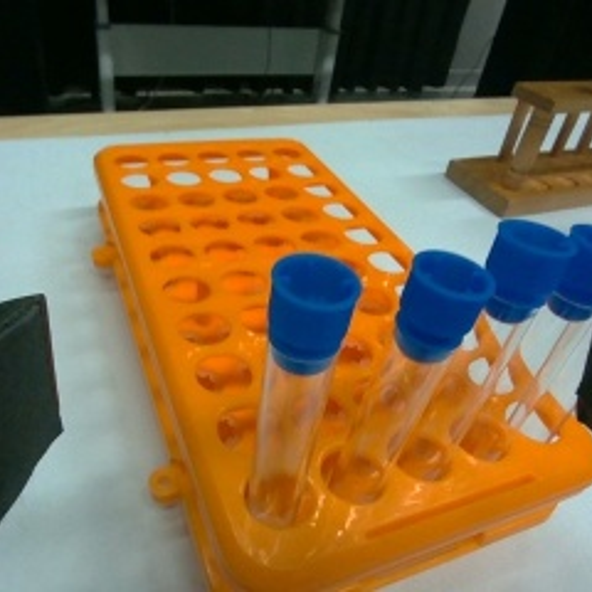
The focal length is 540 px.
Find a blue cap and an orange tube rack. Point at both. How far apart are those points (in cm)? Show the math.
Blue cap: at (314, 287), depth ≈ 9.9 cm
Orange tube rack: at (213, 205), depth ≈ 25.5 cm
Offset in the image plane ≈ 5.4 cm
Depth offset = 25.5 - 9.9 = 15.6 cm
Straight-line distance = sqrt(offset in the image plane^2 + depth offset^2) = sqrt(5.4^2 + 15.6^2) = 16.5 cm
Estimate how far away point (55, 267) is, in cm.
28.2
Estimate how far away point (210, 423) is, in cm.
15.5
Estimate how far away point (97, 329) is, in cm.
25.0
